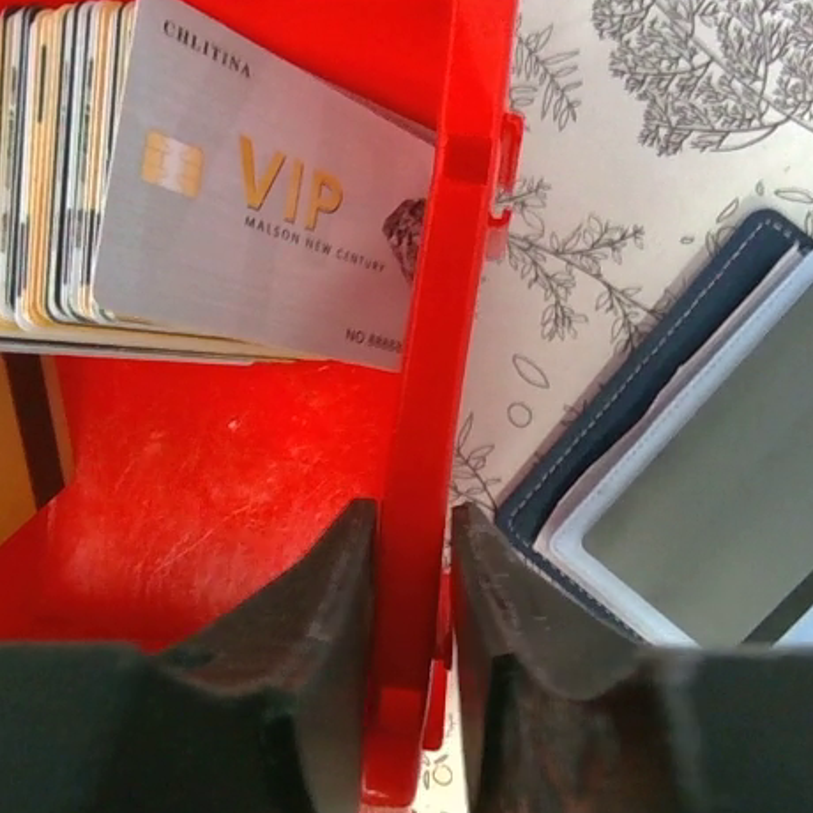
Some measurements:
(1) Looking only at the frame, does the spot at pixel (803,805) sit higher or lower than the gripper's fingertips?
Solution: lower
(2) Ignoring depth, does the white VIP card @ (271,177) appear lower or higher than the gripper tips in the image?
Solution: higher
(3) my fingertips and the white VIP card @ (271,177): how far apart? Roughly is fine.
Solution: 7 cm
